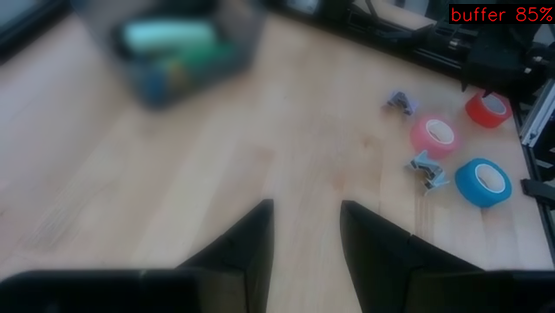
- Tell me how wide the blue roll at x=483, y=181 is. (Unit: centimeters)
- 6.5 cm
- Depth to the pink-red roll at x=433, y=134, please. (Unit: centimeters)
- 39.7 cm
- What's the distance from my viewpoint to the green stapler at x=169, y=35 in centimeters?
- 34.1 cm
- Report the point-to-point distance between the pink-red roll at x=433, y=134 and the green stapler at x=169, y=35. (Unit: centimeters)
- 37.6 cm
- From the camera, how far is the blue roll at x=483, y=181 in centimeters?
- 36.5 cm
